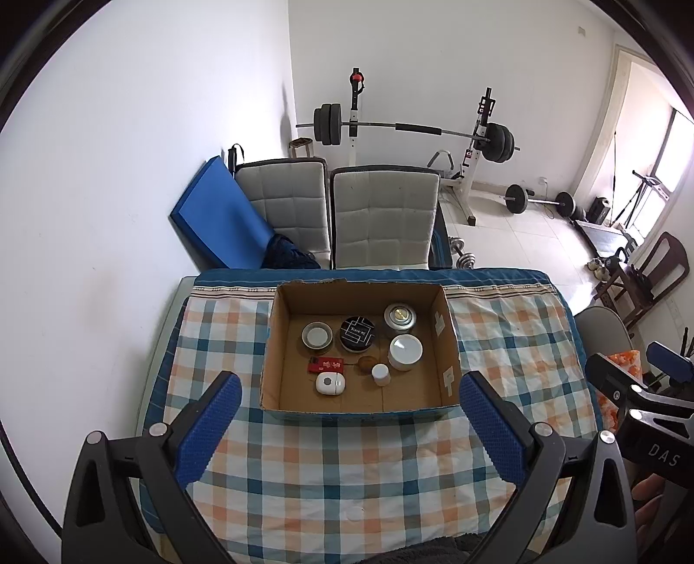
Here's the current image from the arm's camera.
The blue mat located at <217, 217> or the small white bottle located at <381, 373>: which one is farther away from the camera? The blue mat.
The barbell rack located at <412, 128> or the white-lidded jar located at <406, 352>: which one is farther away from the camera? The barbell rack.
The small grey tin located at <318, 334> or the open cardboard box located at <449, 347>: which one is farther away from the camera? The small grey tin.
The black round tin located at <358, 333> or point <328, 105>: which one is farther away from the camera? Point <328, 105>.
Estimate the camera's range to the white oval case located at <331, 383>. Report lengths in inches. Approx. 19.1 inches.
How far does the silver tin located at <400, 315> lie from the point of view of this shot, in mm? Approx. 538 millimetres.
